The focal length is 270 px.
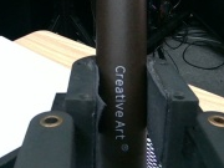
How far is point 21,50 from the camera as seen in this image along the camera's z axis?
0.46 m

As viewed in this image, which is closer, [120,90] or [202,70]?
[120,90]

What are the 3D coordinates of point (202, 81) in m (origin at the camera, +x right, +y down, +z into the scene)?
(0.480, -0.016, 1.472)

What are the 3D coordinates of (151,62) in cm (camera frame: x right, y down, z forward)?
(1.3, -0.7, 9.0)

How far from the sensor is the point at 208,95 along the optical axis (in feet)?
1.25

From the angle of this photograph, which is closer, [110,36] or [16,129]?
[110,36]

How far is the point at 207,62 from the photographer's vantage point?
1.62 meters

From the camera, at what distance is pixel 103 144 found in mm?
89

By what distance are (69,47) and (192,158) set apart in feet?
1.46

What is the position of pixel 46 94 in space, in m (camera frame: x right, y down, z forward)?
(-0.088, 0.013, 0.359)

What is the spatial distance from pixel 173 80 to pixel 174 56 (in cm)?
165.0

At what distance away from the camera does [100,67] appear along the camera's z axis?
0.273 ft

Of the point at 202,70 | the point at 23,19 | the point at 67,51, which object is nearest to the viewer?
the point at 67,51

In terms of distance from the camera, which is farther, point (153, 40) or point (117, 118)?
point (153, 40)

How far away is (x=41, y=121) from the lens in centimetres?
6.8

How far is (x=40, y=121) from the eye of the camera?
0.07 m

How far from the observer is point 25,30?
1.42 metres

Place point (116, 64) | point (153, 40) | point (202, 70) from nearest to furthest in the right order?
point (116, 64)
point (202, 70)
point (153, 40)

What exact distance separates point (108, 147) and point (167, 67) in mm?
31

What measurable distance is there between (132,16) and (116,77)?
1.9 cm

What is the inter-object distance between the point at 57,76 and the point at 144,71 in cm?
31.9

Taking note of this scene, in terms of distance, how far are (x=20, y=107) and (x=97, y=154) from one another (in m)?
0.27

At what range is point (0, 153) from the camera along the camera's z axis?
0.28 metres
